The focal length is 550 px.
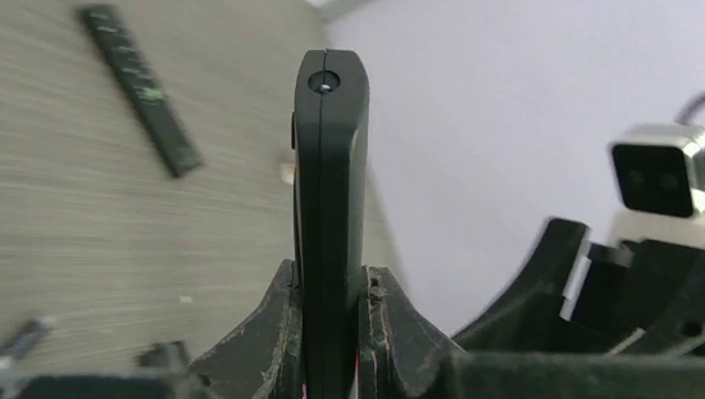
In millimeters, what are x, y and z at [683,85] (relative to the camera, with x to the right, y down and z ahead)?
(475, -163, 791)

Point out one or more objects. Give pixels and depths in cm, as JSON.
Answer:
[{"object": "remote", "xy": [332, 195], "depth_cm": 9.6}]

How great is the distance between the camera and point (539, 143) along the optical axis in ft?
2.829

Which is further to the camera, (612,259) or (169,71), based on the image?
(169,71)

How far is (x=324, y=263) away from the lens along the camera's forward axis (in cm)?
10.4

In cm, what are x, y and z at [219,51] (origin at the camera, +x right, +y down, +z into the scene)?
(-14.7, -16.3, 61.6)

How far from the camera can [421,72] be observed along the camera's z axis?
96.0 centimetres

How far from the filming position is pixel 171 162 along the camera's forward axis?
45.6cm

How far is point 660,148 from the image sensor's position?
259 millimetres

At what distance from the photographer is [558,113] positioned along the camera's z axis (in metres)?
0.856

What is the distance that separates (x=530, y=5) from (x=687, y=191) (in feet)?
2.378

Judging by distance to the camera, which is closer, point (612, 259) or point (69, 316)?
point (612, 259)

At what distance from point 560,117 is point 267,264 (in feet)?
1.786

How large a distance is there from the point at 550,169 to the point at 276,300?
806 millimetres

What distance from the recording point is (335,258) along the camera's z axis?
4.07 inches

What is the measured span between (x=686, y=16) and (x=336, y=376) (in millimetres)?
891

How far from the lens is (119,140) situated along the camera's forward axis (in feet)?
1.388

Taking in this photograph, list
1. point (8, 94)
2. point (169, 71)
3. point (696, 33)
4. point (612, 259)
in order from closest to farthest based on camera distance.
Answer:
point (612, 259), point (8, 94), point (169, 71), point (696, 33)
